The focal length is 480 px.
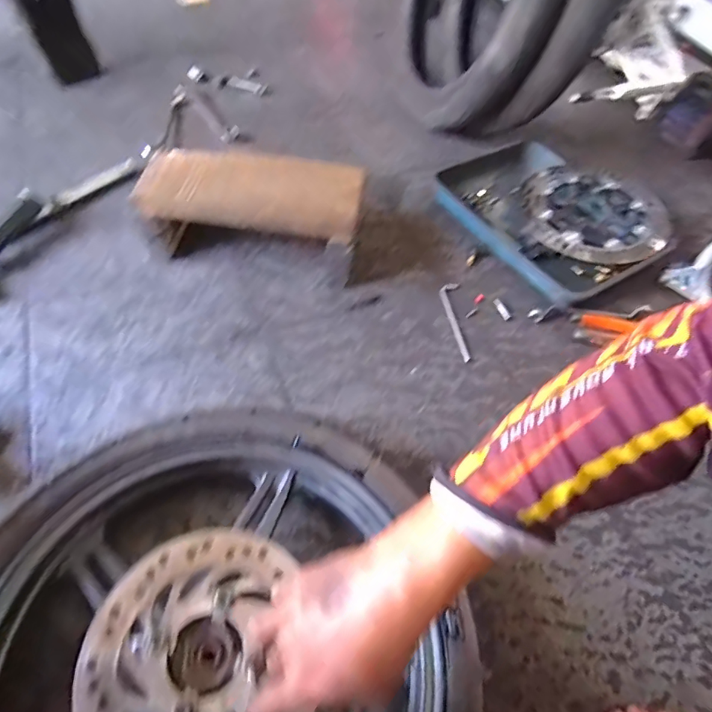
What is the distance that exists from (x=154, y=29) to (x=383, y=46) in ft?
1.976

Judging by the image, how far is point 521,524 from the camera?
26.4 centimetres

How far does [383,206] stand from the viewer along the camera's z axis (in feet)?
2.873

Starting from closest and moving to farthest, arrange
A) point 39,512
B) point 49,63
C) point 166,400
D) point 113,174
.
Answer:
1. point 39,512
2. point 166,400
3. point 113,174
4. point 49,63

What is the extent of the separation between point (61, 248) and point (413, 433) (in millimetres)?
587

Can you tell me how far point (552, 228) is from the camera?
30.80 inches

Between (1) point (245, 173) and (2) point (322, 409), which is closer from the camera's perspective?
(2) point (322, 409)

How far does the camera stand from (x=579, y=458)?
0.250 metres

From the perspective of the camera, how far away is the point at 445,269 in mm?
755

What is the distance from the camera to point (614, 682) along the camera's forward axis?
0.453m

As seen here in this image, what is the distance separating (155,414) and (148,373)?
0.204 ft

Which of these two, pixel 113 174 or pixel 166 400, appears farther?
pixel 113 174

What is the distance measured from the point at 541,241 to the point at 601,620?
54.2 centimetres

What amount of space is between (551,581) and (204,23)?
1.521 meters

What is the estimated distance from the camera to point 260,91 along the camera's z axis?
100.8 cm

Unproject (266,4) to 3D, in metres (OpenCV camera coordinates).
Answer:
(-0.267, -1.045, 1.418)

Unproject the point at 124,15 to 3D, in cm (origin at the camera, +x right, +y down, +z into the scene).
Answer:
(-58.7, -86.3, 121.1)

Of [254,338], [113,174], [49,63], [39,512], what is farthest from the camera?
[49,63]

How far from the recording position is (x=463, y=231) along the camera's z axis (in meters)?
0.808

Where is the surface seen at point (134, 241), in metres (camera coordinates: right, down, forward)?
(-0.339, -0.175, 0.730)

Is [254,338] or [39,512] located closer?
[39,512]

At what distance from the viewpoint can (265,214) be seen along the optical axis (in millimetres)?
644

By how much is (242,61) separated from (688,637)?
1412 mm
